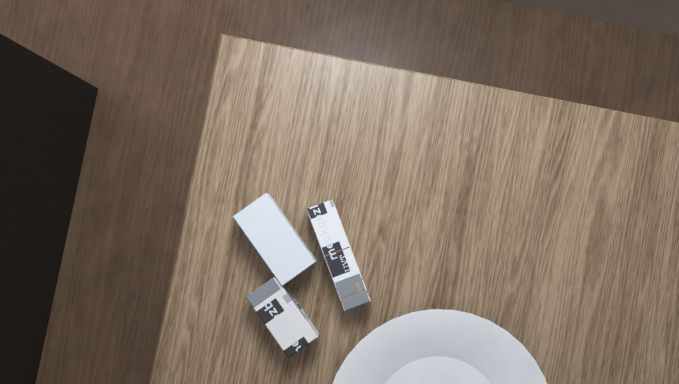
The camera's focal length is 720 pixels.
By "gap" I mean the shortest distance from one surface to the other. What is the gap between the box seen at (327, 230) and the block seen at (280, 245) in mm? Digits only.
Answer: 8
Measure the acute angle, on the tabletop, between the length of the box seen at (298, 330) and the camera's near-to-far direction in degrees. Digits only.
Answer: 35
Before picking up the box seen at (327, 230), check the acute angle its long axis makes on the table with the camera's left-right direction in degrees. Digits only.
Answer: 69
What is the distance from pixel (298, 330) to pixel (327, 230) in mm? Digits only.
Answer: 93
